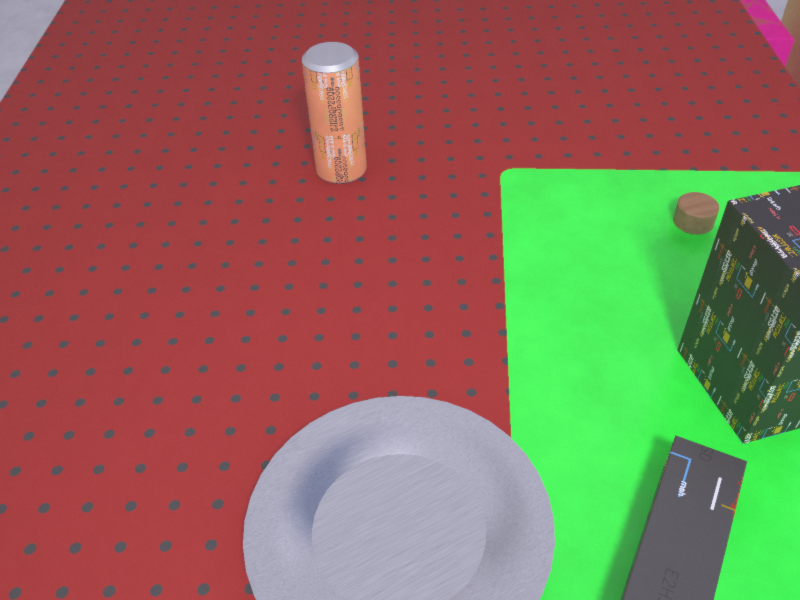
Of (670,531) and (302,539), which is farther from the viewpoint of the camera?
(302,539)

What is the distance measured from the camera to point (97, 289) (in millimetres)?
718

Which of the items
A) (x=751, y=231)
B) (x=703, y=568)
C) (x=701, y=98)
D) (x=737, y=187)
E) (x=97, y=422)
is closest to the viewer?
(x=703, y=568)

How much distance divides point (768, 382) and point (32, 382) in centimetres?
56.0

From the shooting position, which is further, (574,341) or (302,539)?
(574,341)

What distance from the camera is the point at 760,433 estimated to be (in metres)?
0.577

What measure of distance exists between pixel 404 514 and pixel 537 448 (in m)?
0.113

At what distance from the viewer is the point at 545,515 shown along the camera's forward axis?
0.531 meters

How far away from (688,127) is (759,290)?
0.399m

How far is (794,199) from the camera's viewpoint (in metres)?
0.531

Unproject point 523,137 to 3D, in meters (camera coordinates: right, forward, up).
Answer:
(0.135, 0.863, 0.178)

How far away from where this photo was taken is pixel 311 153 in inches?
33.65

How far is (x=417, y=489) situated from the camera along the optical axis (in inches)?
22.03

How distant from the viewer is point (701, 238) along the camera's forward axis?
2.428 ft

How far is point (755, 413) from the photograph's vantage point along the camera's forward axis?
0.557 metres

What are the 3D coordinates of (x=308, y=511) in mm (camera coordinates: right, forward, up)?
(-64, 548, -147)

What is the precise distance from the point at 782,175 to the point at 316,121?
0.473 meters
